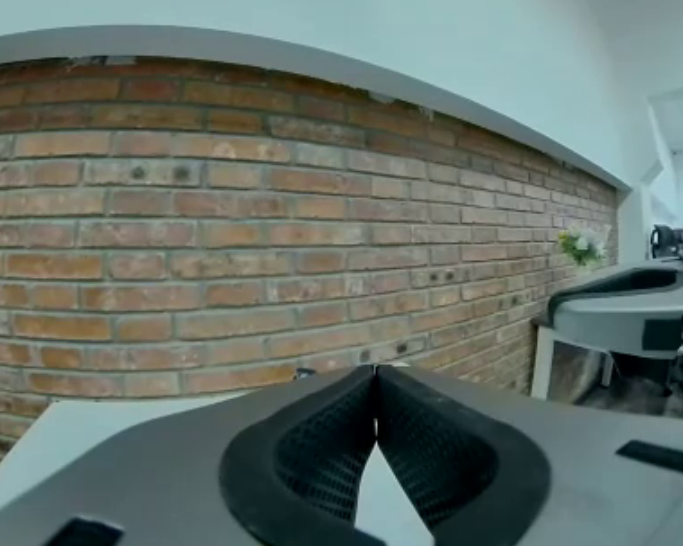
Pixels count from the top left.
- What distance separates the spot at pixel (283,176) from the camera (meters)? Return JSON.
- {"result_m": 0.575}
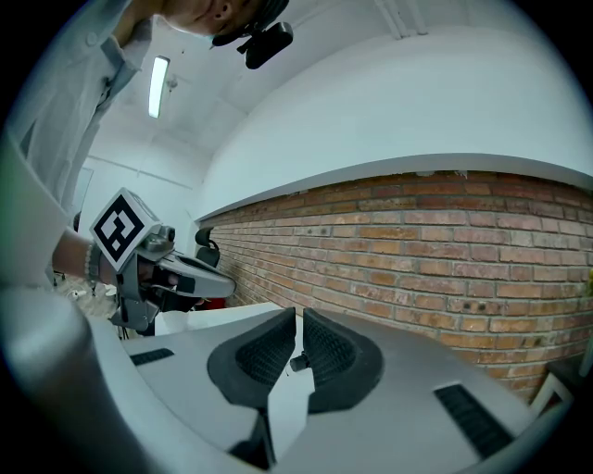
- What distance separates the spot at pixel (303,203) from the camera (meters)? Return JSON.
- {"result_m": 0.846}
